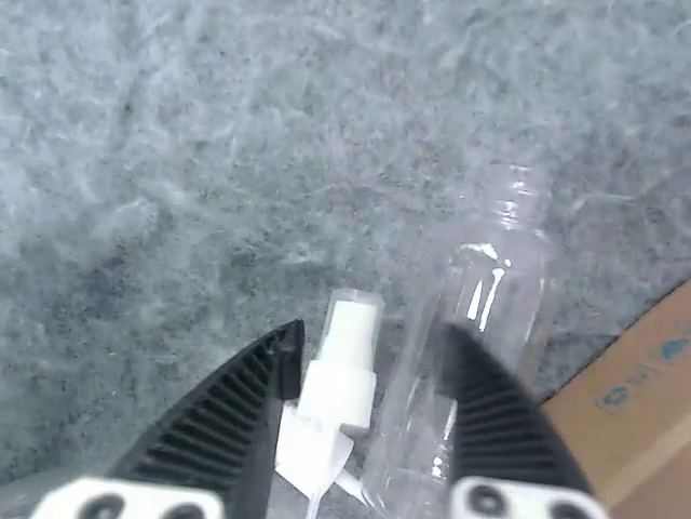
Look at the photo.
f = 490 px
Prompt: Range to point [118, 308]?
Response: Approximately 17.3 cm.

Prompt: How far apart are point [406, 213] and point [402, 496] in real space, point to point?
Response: Approximately 10.3 cm.

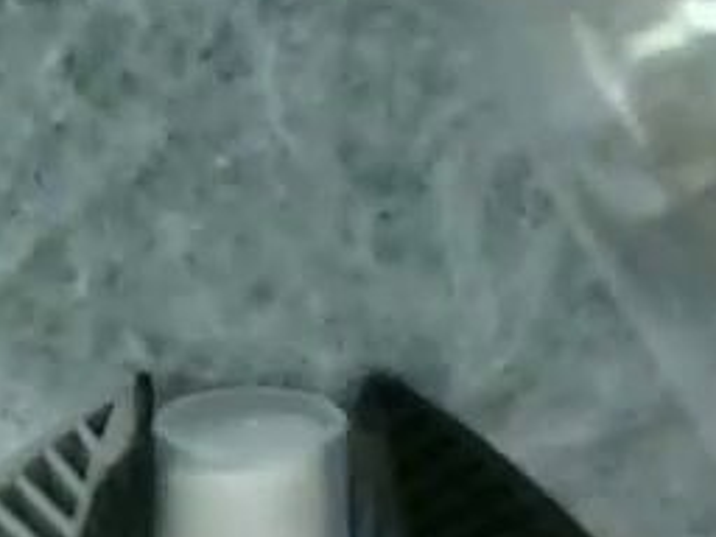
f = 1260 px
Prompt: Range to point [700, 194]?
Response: Approximately 10.9 cm.

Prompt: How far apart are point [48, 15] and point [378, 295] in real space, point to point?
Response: Approximately 3.6 cm.

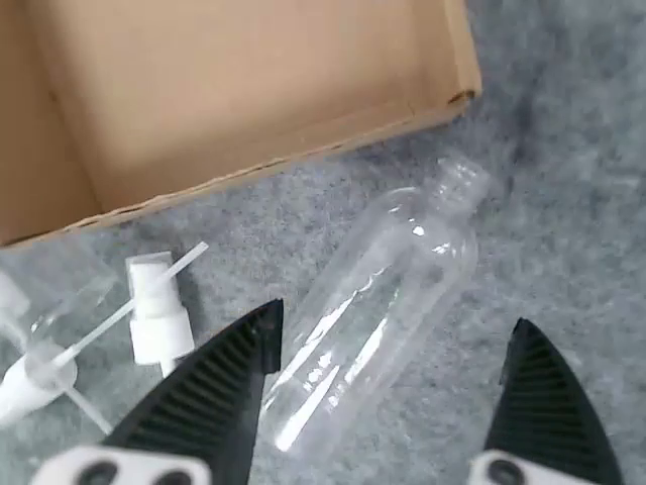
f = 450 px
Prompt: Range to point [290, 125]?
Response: Approximately 18.0 cm.

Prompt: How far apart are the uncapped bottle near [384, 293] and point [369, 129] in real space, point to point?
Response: Approximately 6.3 cm.

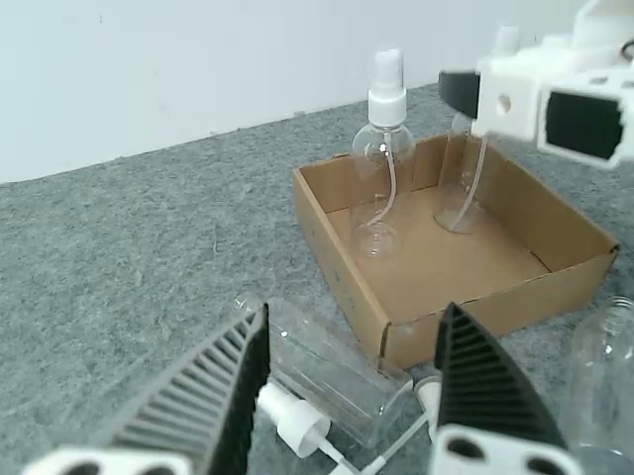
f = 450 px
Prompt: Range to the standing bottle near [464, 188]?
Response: Approximately 33.0 cm.

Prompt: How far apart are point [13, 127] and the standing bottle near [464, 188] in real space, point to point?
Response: Approximately 38.3 cm.

